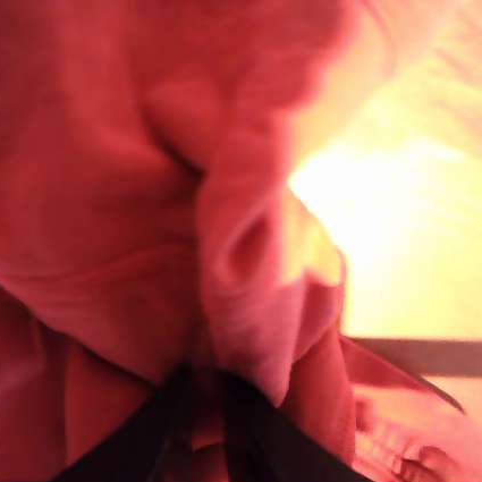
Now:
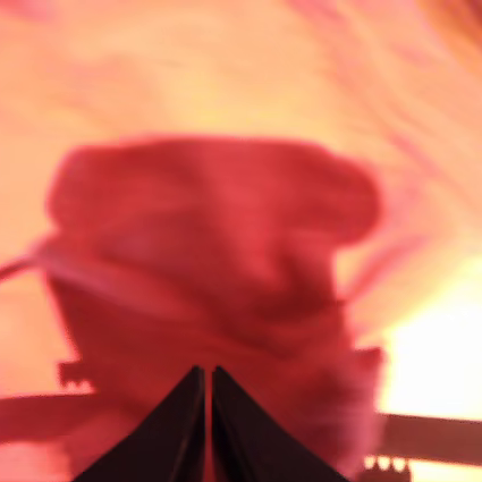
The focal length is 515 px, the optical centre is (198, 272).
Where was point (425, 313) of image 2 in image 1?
[363, 153]
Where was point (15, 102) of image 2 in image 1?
out of view
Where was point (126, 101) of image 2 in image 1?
out of view
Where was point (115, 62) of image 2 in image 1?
out of view
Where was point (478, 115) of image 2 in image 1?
out of view
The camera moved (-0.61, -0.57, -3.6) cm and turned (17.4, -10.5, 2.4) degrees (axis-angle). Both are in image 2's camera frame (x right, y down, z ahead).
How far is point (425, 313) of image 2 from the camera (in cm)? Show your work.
Same point in image 1: (363, 153)
Lens distortion: small
Without the rotation = (363, 153) rotated by (-17.4, 10.5, -2.4) degrees = (467, 300)
Shift in x = 467 − 425 = 42 px
Pixels from centre = 467 − 198 = 269 px
Depth = (focal length × move right − pixels from centre × move ahead) ÷ shift = (515 × (-0.61) − 269 × (-3.6)) ÷ 42 = (-314.15 − (-968.4)) ÷ 42 = 654.25 ÷ 42 = 15.6 cm
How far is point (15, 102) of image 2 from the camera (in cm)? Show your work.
Same point in image 1: out of view, so can't triangulate
Depth ≈ 18.2 cm
